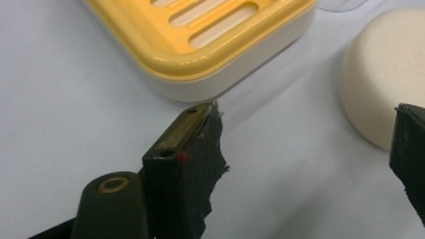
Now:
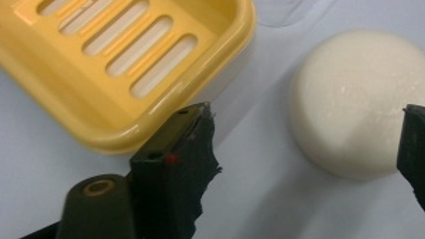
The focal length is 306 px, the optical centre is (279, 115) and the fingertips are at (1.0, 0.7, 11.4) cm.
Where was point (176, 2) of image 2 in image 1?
out of view
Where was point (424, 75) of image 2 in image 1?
out of view
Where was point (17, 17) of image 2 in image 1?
out of view
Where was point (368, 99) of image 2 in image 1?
out of view
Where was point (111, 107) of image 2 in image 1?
[168, 51]
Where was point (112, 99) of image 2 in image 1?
[170, 43]
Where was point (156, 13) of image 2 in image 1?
out of view
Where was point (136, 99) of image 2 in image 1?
[193, 49]
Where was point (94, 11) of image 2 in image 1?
out of view
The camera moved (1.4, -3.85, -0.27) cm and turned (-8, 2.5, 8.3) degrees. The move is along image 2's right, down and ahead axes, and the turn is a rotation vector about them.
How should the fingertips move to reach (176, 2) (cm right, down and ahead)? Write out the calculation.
Match in image 1: out of view, so can't triangulate
Depth by eye ≈ 16.1 cm
Right of the camera = (x − centre x) × depth ÷ focal length = (176 − 279) × 16.1 ÷ 306 = -5.4 cm
Down from the camera = (y − centre y) × depth ÷ focal length = (2 − 115) × 16.1 ÷ 306 = -5.9 cm
Offset = (right, down, depth) − fingertips = (-5.4, -5.9, 16.1) − (1.0, 0.7, 11.4) = (-6.4, -6.6, 4.7) cm
Would closing now pinch that exact spot? no
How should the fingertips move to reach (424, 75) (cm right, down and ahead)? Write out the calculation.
Match in image 1: out of view, so can't triangulate
Depth by eye ≈ 12.7 cm
Right of the camera = (x − centre x) × depth ÷ focal length = (424 − 279) × 12.7 ÷ 306 = 6.0 cm
Down from the camera = (y − centre y) × depth ÷ focal length = (75 − 115) × 12.7 ÷ 306 = -1.7 cm
Offset = (right, down, depth) − fingertips = (6.0, -1.7, 12.7) − (1.0, 0.7, 11.4) = (5.0, -2.4, 1.3) cm
Would closing now pinch that exact spot? no
